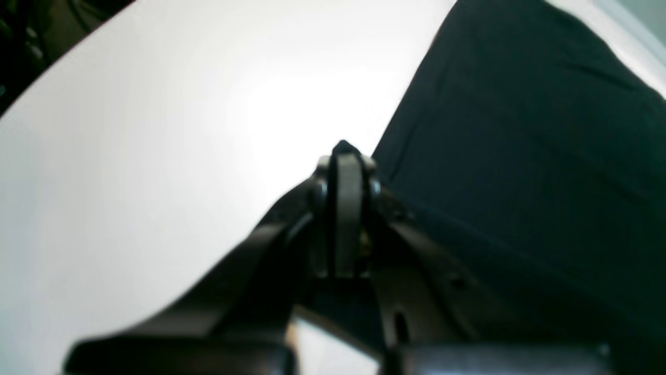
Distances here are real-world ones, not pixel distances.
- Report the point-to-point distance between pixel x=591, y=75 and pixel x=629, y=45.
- Approximately 4.5 inches.
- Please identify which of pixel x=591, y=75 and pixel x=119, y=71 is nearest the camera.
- Closer: pixel x=119, y=71
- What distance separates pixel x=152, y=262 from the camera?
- Maybe 6.4 inches.
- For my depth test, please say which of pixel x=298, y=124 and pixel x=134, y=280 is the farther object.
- The farther one is pixel x=298, y=124.
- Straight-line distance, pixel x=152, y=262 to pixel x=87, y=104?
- Straight line: 4.9 inches.
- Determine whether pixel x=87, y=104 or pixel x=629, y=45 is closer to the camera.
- I'd say pixel x=87, y=104.
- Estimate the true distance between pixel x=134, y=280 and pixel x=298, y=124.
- Close to 5.7 inches.
